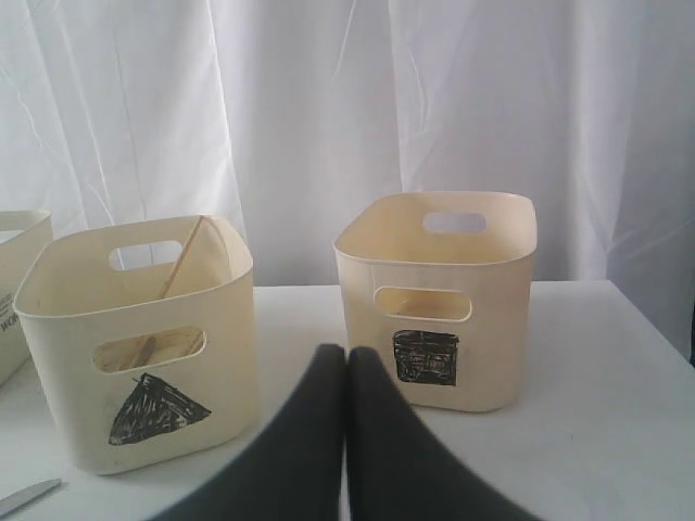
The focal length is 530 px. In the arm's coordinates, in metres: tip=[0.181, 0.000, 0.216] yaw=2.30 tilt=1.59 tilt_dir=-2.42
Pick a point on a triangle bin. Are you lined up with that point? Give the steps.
Triangle bin: pixel (65, 358)
Where the gripper would land, going straight down: below the picture
Offset right in the picture ≈ -0.212 m
Offset up in the picture ≈ 0.239 m
Picture right, in the arm's axes = (cos(yaw), sin(yaw)) = (cos(2.30), sin(2.30)) = (-0.666, 0.746)
Picture up, in the arm's axes = (-sin(yaw), cos(yaw)) = (-0.746, -0.666)
Move = offset right × picture right + offset up × picture up = -0.212 × (-0.666, 0.746) + 0.239 × (-0.746, -0.666) = (-0.037, -0.317) m
Target = tip + move = (0.181, 0.000) + (-0.037, -0.317) = (0.144, -0.317) m
Distance to move = √((-0.037)² + (-0.317)²) = 0.319 m
Lined up (within 0.02 m)? 0.319 ≥ 0.02, so no
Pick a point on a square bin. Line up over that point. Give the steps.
Square bin: pixel (500, 315)
Where the gripper would land, going straight down: below the picture
Offset right in the picture ≈ 0.114 m
Offset up in the picture ≈ 0.284 m
Picture right, in the arm's axes = (cos(yaw), sin(yaw)) = (cos(2.30), sin(2.30)) = (-0.666, 0.746)
Picture up, in the arm's axes = (-sin(yaw), cos(yaw)) = (-0.746, -0.666)
Move = offset right × picture right + offset up × picture up = 0.114 × (-0.666, 0.746) + 0.284 × (-0.746, -0.666) = (-0.288, -0.104) m
Target = tip + move = (0.181, 0.000) + (-0.288, -0.104) = (-0.107, -0.104) m
Distance to move = √((-0.288)² + (-0.104)²) = 0.306 m
Lined up to begin with (within 0.02 m)? 0.306 ≥ 0.02, so no
